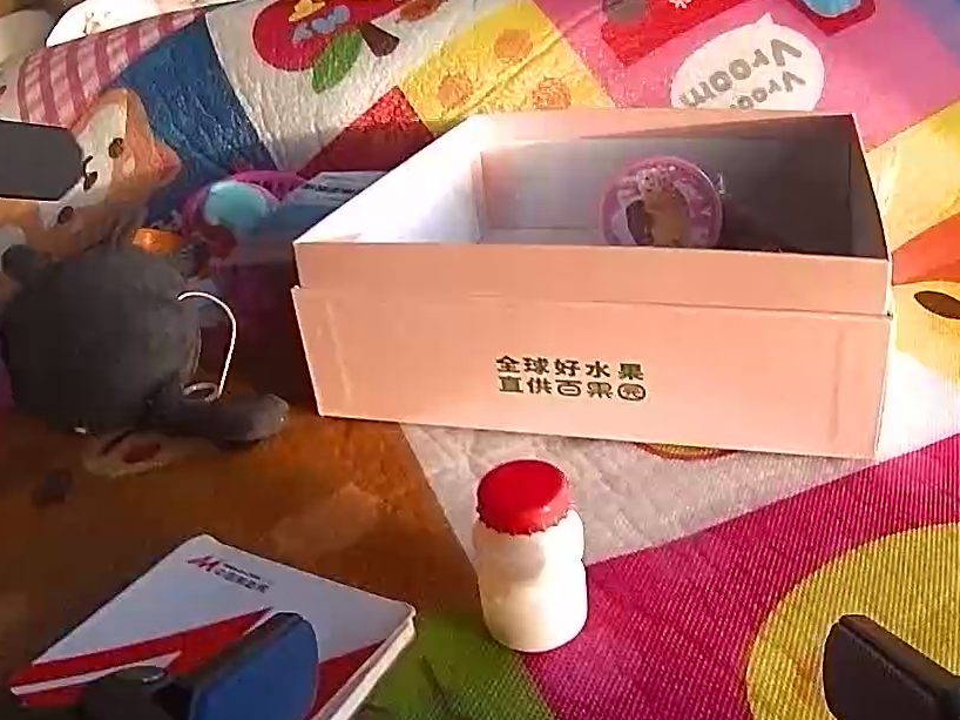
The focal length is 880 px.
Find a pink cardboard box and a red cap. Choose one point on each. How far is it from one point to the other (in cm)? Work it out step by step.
Pink cardboard box: at (467, 289), depth: about 27.6 cm
Red cap: at (519, 496), depth: about 19.8 cm
Offset across the image: about 6.2 cm
Depth offset = 27.6 - 19.8 = 7.8 cm
Distance = sqrt(offset across the image^2 + depth offset^2) = sqrt(6.2^2 + 7.8^2) = 10.0 cm
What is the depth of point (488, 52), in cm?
49.4
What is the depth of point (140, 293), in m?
0.31
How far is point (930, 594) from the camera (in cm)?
22.1
